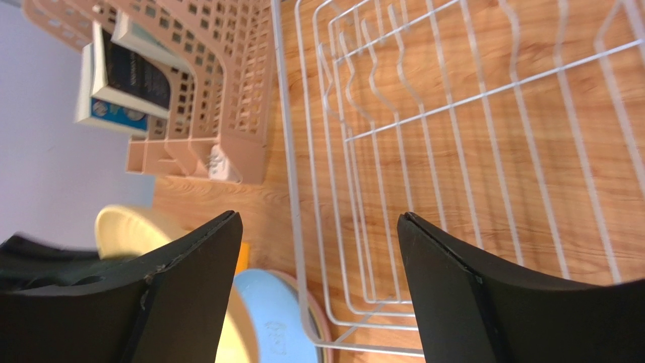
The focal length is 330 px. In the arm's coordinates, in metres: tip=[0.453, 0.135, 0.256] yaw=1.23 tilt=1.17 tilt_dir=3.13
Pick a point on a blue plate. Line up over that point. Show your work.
Blue plate: pixel (285, 346)
Spot straight below the gripper: (459, 229)
Offset right in the picture ~ -0.242 m
Offset up in the picture ~ -0.157 m
Picture right, in the arm's axes = (cos(yaw), sin(yaw)) = (cos(1.23), sin(1.23)) = (0.334, 0.942)
Picture up, in the arm's axes = (-sin(yaw), cos(yaw)) = (-0.942, 0.334)
Move = offset right * picture right + offset up * picture up = -0.242 * (0.334, 0.942) + (-0.157) * (-0.942, 0.334) = (0.067, -0.280) m
New position = tip + move = (0.453, 0.135) + (0.067, -0.280) = (0.520, -0.145) m
Distance to move = sqrt(0.067**2 + (-0.280)**2) = 0.288 m
Lined up before moving (within 0.02 m)? 0.288 >= 0.02, so no
